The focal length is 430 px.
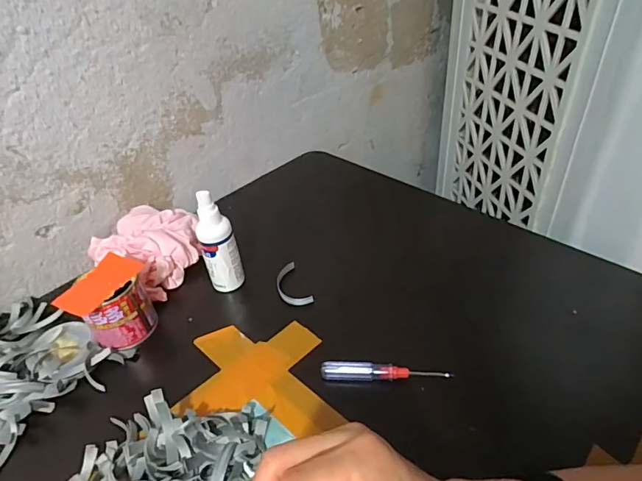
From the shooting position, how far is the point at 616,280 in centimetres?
50.5

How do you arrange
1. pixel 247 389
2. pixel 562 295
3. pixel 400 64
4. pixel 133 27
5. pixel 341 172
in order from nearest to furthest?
1. pixel 247 389
2. pixel 133 27
3. pixel 562 295
4. pixel 341 172
5. pixel 400 64

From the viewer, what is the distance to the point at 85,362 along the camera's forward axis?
17.14 inches

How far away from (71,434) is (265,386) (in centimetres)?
18.5

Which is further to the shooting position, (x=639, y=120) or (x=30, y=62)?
(x=639, y=120)

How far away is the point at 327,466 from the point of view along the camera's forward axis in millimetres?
218

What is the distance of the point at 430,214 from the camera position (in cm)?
68.8

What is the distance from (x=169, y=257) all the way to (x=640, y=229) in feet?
2.015

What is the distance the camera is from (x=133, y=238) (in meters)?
0.517

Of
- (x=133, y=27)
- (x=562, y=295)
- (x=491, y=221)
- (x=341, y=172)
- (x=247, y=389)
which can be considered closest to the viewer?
(x=247, y=389)

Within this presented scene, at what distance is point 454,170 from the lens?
3.090ft

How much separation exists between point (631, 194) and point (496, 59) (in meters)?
0.311

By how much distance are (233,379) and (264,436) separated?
2.83 inches

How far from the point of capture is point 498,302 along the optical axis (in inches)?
24.59

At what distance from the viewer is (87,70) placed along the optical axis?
48.4cm

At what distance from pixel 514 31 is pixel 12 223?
2.413 feet

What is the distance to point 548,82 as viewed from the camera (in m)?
0.622

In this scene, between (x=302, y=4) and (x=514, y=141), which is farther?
(x=514, y=141)

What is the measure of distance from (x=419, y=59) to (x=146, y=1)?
2.015 feet

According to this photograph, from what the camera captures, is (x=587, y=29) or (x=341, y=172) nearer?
(x=587, y=29)

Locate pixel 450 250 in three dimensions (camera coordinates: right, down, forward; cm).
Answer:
(20.3, 1.6, 67.6)

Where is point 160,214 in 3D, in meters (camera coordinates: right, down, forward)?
(-0.209, -0.034, 0.564)

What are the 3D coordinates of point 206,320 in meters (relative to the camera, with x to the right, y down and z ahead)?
(-0.139, 0.097, 0.526)
